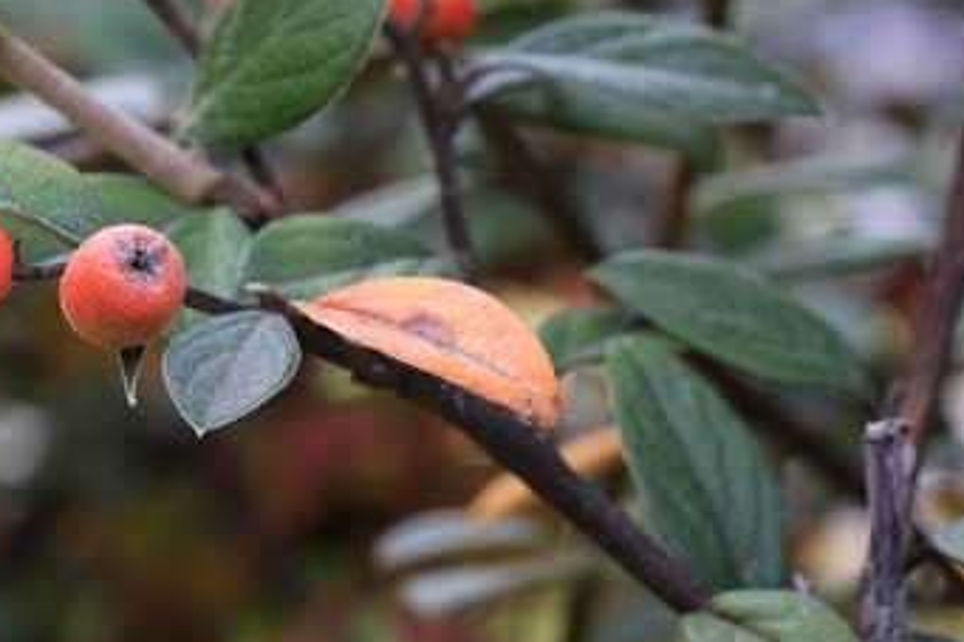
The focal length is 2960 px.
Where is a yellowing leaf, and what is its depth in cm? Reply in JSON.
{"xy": [448, 340], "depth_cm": 17.2}
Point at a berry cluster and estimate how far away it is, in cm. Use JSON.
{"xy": [89, 287], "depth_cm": 16.5}
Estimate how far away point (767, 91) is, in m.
0.21
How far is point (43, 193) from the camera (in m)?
0.18
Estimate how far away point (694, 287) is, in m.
0.21
